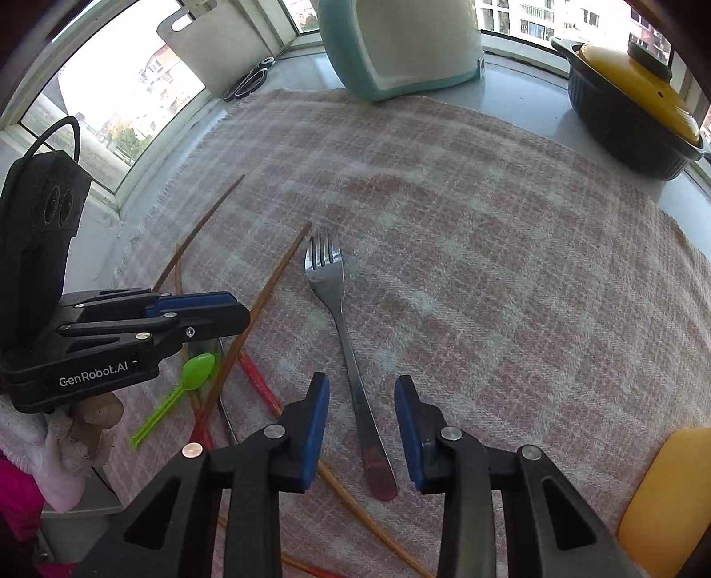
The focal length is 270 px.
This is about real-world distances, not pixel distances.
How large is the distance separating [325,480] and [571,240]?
0.716ft

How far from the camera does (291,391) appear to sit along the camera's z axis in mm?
162

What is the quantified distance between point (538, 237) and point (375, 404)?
14.6cm

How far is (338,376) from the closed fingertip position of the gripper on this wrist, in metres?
0.030

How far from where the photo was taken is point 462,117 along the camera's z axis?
0.185 metres

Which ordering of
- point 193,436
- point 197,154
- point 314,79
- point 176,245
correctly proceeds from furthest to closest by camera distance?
1. point 197,154
2. point 314,79
3. point 176,245
4. point 193,436

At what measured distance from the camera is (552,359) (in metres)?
0.124

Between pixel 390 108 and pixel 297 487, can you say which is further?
pixel 390 108

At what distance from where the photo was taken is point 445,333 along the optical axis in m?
0.146

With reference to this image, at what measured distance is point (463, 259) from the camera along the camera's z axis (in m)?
0.154

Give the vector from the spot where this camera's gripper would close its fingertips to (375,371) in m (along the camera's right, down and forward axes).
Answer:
(0.009, -0.001, 0.023)

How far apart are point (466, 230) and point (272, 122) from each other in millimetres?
261

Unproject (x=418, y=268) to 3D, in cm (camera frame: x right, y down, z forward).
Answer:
(3.7, -2.4, 16.1)

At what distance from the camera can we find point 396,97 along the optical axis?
21.2 centimetres

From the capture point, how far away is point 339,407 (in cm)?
15.2

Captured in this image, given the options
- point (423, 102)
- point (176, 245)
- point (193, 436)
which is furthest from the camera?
point (176, 245)

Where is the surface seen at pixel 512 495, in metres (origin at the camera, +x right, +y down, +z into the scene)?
(0.047, 0.056, 0.058)

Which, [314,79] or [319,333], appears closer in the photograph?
[319,333]

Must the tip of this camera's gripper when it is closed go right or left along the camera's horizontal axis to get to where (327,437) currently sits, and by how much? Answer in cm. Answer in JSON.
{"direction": "left", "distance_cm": 1.9}

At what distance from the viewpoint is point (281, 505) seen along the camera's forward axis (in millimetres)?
143

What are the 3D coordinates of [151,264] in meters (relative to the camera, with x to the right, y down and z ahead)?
(-0.243, -0.053, 0.251)

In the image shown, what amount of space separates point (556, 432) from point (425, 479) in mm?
106

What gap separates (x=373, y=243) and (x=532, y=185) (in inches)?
4.97

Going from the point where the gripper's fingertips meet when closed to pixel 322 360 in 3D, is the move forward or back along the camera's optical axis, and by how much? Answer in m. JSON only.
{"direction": "forward", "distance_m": 0.033}

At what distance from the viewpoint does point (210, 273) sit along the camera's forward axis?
21.1 centimetres

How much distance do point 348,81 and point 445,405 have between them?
0.855 feet

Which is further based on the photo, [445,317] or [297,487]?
[445,317]
